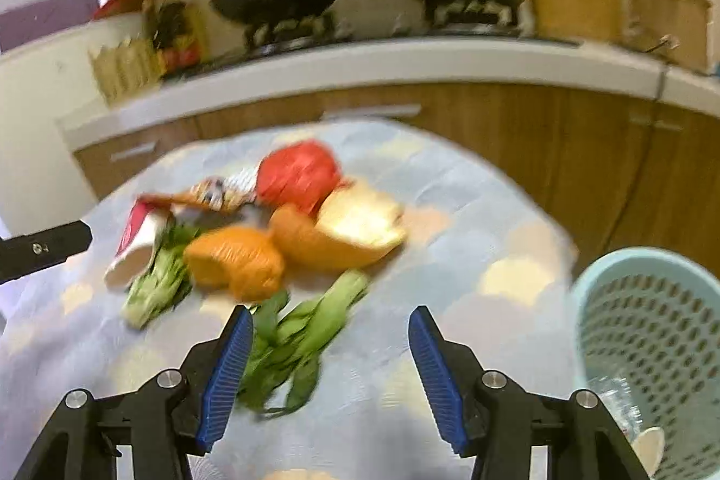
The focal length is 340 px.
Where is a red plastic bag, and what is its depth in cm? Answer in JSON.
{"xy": [302, 173], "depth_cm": 26.3}
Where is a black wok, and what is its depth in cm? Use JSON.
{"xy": [266, 1], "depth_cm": 52.2}
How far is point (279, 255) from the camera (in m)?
0.222
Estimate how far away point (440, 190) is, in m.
0.286
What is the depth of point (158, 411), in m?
0.060
